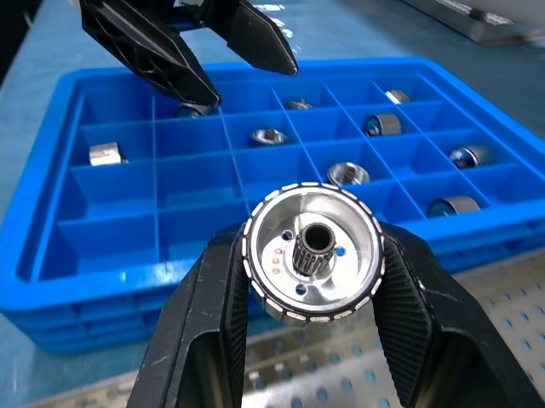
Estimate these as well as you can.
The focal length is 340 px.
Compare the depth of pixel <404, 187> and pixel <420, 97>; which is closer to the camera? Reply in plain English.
The closer one is pixel <404, 187>.
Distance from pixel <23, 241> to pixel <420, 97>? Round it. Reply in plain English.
Approximately 36 cm.
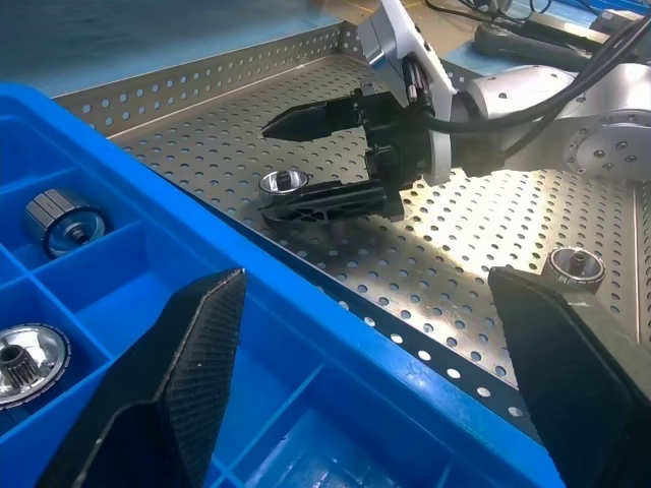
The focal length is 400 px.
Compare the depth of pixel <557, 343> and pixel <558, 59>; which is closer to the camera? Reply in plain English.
The closer one is pixel <557, 343>.
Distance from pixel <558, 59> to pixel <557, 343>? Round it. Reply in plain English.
Approximately 73 cm.
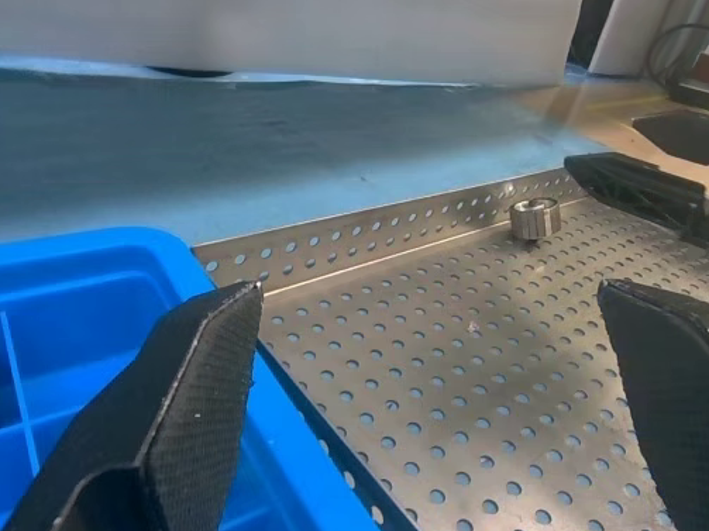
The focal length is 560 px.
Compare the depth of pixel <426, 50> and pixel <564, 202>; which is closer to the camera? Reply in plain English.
The closer one is pixel <564, 202>.
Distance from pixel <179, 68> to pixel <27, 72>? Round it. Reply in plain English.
Approximately 14 cm.
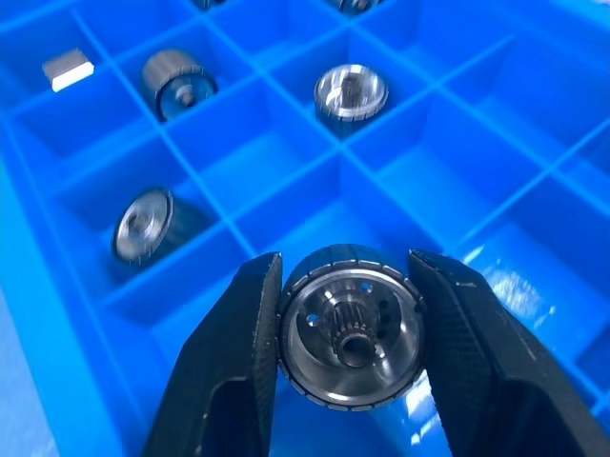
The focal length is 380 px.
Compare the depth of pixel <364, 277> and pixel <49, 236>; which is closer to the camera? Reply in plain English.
The closer one is pixel <364, 277>.
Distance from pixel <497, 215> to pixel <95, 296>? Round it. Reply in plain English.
Approximately 14 cm.
